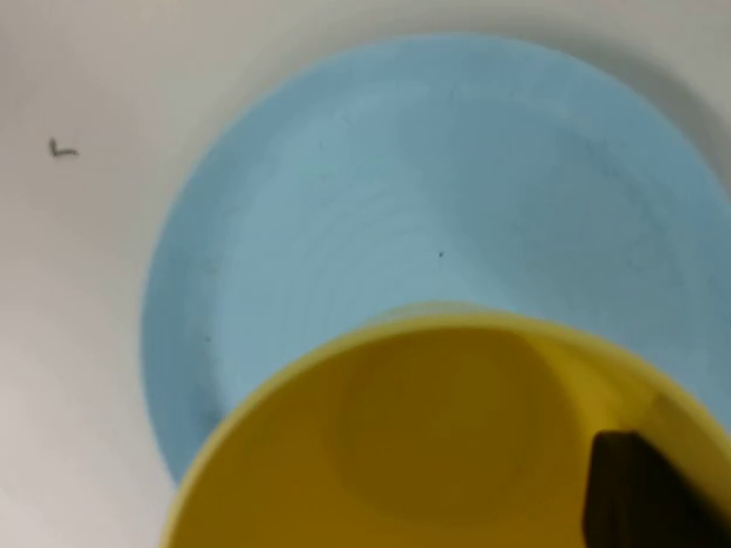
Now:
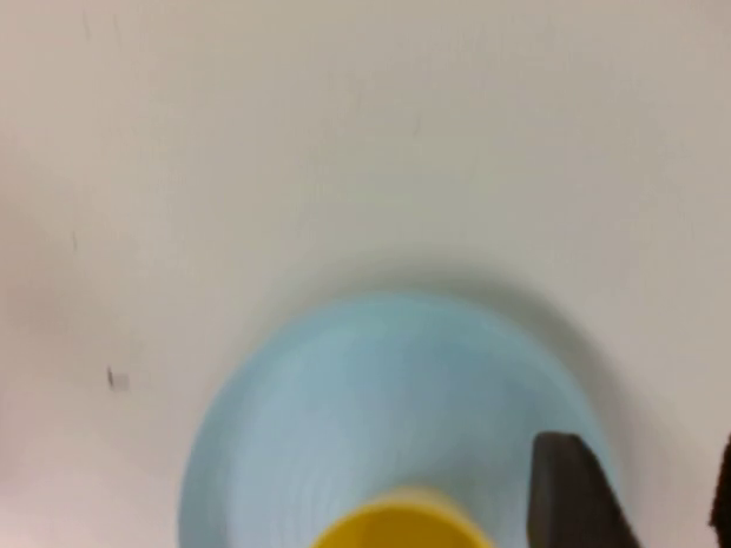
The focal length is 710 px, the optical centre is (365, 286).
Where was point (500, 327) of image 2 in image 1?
[567, 98]
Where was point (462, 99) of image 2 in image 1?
out of view
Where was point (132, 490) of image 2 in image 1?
[76, 322]
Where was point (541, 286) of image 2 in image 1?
[627, 43]
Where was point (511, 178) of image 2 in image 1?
out of view
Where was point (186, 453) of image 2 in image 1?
[144, 274]
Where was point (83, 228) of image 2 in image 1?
out of view
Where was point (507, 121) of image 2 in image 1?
out of view
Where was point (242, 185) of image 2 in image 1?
out of view
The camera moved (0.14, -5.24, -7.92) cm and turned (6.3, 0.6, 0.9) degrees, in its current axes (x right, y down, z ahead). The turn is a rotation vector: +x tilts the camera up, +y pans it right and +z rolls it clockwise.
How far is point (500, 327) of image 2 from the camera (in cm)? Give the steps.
In image 1: (567, 98)
Lens distortion: small
Corrected for the turn = (567, 98) rotated by (-6.3, -0.6, -0.9) degrees = (552, 177)
Shift in y = 177 - 327 = -150 px
Pixels from centre = 177 - 286 = -109 px
Depth = (focal length × move down - pixels from centre × move ahead) / shift = (710 × (-5.24) - (-109) × (-7.92)) / (-150) = (-3720.4 - 863.28) / (-150) = -4583.68 / (-150) = 30.6 cm
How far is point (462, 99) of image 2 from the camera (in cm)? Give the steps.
In image 1: out of view, so can't triangulate
Depth ≈ 31.7 cm
